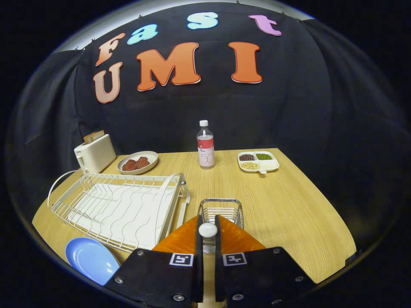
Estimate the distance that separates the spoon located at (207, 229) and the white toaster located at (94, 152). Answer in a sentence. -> Measured in 3D, the distance from the spoon located at (207, 229) to the white toaster located at (94, 152) is 637 mm.
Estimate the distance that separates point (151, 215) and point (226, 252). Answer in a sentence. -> Measured in 3D, the distance from point (151, 215) to point (226, 252) is 281 mm.
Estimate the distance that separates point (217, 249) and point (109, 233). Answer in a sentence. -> Measured in 3D, the distance from point (217, 249) to point (109, 233) is 306 mm.
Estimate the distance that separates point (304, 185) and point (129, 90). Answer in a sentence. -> Measured in 3D, the distance from point (304, 185) to point (129, 90) is 929 mm.
